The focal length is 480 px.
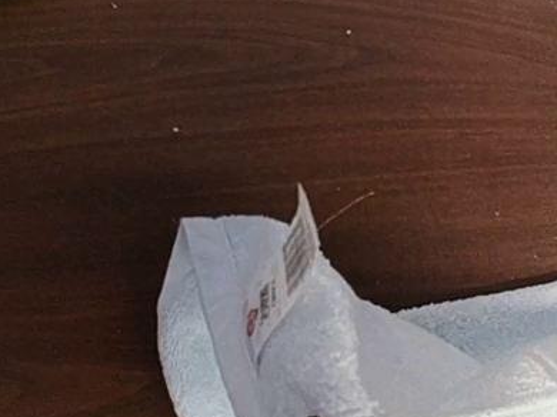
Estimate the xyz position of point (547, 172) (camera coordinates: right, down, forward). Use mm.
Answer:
(198, -26, 315)

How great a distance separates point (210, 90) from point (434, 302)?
18.7 centimetres

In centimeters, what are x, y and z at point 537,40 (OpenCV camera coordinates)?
(22.9, -15.0, 36.6)

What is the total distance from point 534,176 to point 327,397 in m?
0.285

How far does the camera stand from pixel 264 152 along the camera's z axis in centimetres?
28.3

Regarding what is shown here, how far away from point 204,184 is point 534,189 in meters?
0.227

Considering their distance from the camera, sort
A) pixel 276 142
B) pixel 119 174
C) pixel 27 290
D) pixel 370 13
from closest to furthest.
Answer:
pixel 27 290
pixel 119 174
pixel 276 142
pixel 370 13

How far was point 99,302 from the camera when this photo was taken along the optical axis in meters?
0.238

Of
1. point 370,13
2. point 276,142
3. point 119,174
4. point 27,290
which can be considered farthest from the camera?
point 370,13

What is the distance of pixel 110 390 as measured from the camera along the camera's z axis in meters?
0.223

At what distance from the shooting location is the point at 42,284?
0.235 meters

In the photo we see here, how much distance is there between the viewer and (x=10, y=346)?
0.725 ft

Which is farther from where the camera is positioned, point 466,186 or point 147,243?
point 466,186

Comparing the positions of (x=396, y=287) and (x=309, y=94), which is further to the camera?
(x=309, y=94)

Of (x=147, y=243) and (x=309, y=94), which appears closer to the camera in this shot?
(x=147, y=243)

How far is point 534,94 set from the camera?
0.340 metres

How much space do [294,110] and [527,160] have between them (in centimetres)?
17.4

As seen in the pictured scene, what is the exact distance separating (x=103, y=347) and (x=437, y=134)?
245 millimetres

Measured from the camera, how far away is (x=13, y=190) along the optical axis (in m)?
0.249

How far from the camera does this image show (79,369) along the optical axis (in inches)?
8.82

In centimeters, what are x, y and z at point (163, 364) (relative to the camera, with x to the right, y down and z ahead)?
(-5.8, 7.8, 22.7)

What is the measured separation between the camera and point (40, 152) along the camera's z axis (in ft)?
0.852

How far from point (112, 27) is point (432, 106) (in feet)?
0.744
